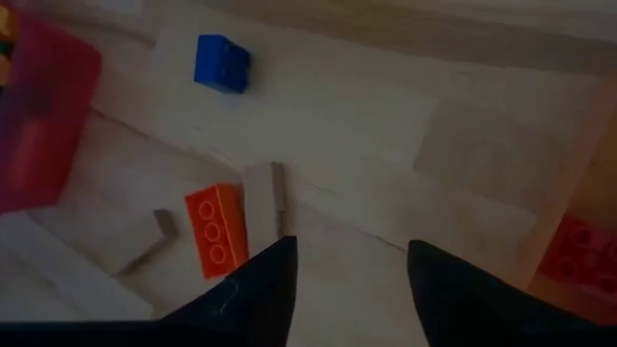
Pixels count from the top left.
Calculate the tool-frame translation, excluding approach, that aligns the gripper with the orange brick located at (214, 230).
3.5 inches left, 2.2 inches down.

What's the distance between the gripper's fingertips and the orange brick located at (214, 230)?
About 6.3 inches.

